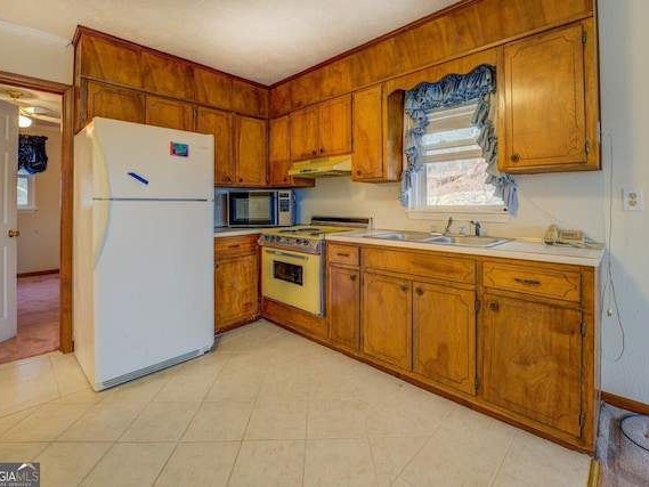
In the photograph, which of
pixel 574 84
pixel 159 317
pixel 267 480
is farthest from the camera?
pixel 159 317

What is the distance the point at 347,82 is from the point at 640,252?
7.79 ft

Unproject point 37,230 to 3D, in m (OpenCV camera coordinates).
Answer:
(-4.69, -0.20, 5.89)

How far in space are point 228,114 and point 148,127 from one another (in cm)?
127

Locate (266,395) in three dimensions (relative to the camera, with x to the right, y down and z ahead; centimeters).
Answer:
(-36, 95, 223)

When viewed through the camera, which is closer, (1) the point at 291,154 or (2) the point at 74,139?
(2) the point at 74,139

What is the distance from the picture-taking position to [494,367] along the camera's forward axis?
1.91 meters

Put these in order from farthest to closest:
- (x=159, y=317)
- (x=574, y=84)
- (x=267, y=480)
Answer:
(x=159, y=317) → (x=574, y=84) → (x=267, y=480)

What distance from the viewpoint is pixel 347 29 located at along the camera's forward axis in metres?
2.60

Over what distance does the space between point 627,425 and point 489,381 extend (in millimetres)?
737

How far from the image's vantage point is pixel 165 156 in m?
2.47

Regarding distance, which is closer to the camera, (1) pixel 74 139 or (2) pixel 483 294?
(2) pixel 483 294

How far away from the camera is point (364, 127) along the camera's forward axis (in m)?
2.91

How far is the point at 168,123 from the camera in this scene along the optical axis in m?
3.12

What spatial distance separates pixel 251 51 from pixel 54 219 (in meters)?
5.09

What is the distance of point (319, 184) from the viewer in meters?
3.77

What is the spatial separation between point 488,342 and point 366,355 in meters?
0.94

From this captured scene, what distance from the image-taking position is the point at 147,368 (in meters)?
2.48

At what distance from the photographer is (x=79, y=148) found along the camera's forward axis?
2.62 meters

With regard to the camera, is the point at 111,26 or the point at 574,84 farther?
the point at 111,26

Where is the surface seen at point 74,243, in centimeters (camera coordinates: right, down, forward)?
(-196, 0, 283)

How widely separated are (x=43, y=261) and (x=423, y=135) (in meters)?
6.43

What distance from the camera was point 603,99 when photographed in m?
2.00
